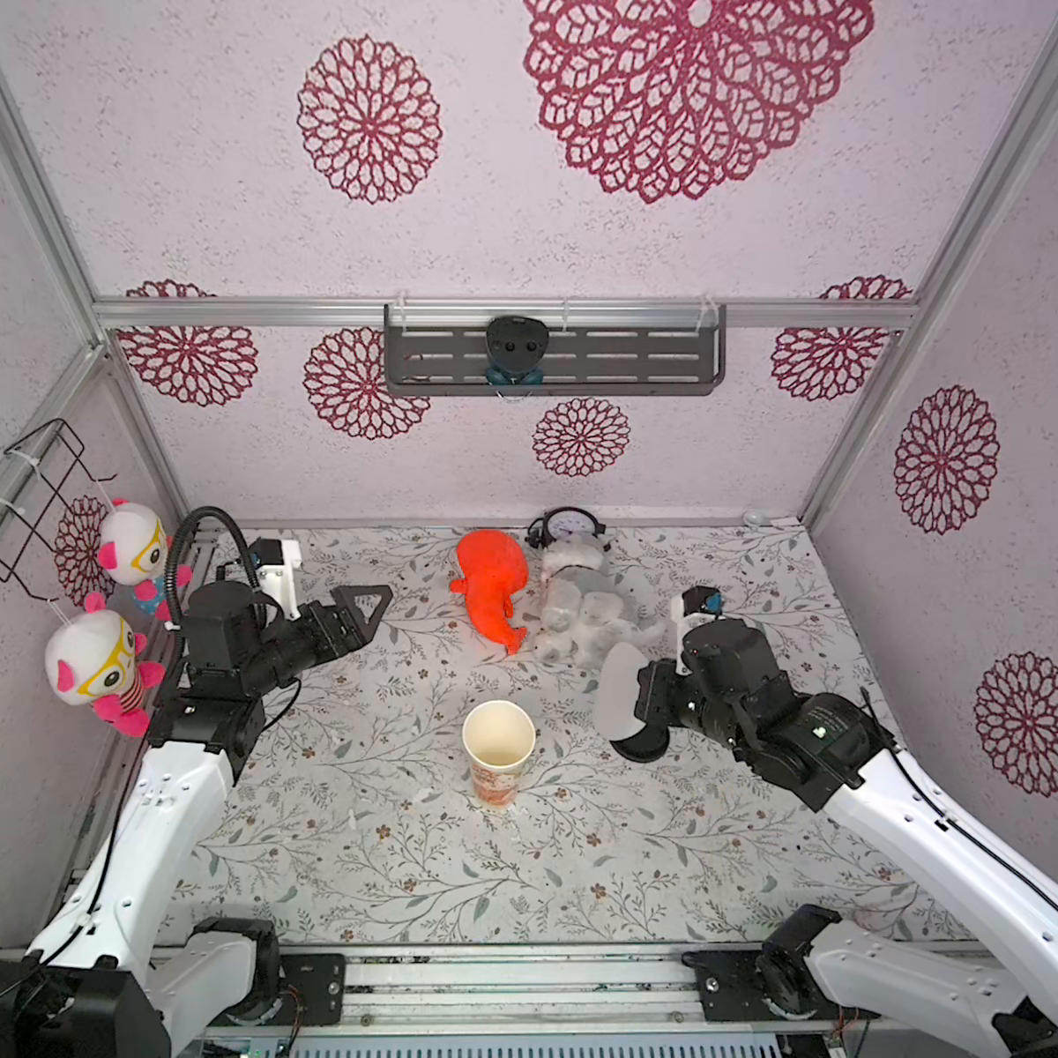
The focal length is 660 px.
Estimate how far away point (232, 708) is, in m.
0.579
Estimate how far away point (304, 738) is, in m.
0.961
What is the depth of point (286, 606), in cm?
68.4
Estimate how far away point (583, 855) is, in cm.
85.7
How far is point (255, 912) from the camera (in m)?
0.812
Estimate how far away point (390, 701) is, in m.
1.002
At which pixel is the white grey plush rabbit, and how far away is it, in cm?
(584, 618), 96.9 cm
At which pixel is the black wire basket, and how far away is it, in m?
(19, 525), 0.769 m
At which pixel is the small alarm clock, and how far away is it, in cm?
(557, 522), 121.6 cm
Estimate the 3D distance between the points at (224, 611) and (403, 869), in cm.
45.5
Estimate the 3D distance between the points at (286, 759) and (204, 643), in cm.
41.6
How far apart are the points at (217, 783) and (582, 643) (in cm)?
60.8
